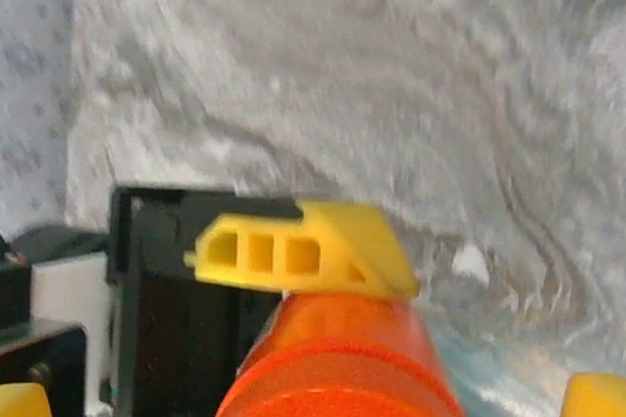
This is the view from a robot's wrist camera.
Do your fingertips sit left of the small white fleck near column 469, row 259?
Yes.
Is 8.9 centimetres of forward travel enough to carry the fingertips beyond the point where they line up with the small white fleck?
No.
